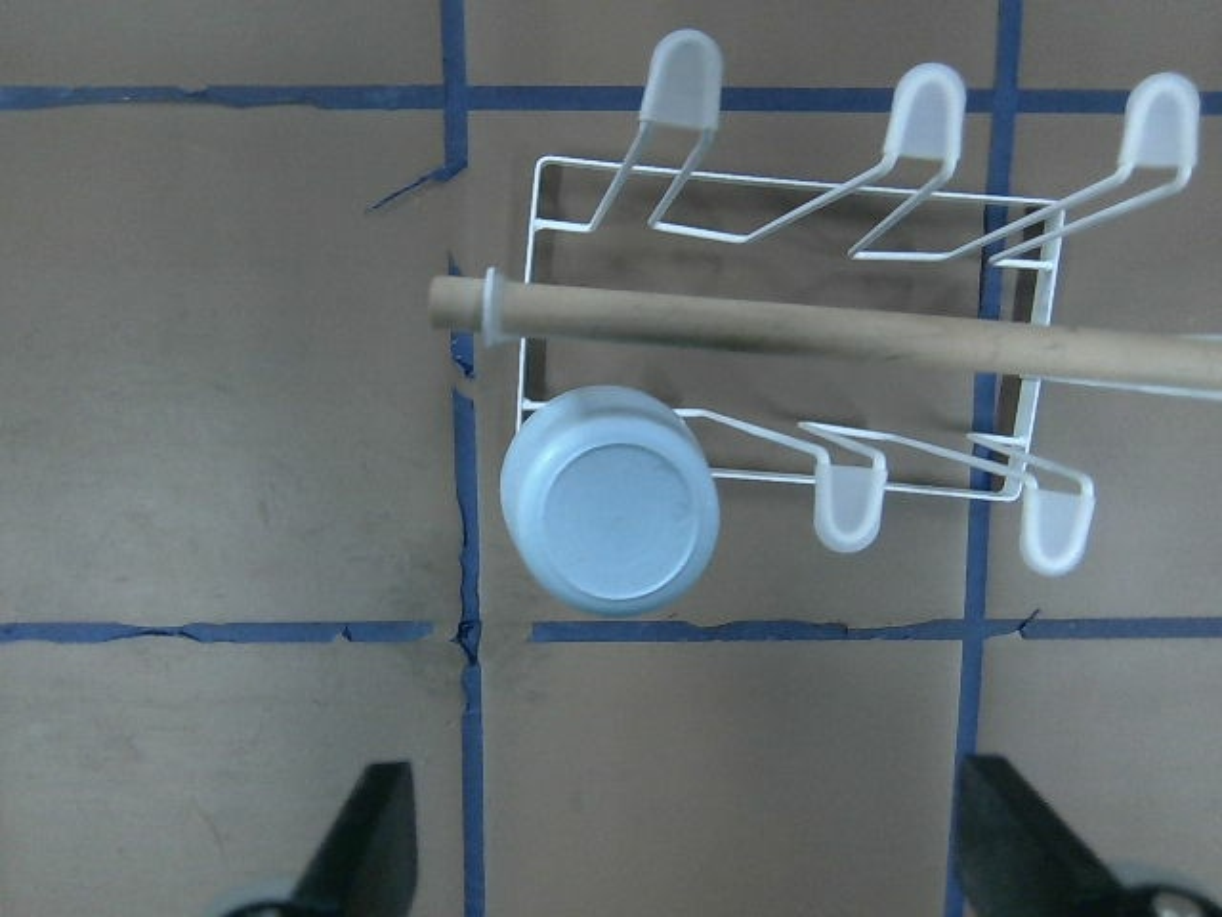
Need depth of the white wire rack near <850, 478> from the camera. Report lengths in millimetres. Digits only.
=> 250
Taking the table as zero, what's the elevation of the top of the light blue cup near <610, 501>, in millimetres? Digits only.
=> 163
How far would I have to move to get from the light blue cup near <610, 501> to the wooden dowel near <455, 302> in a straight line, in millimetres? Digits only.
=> 68
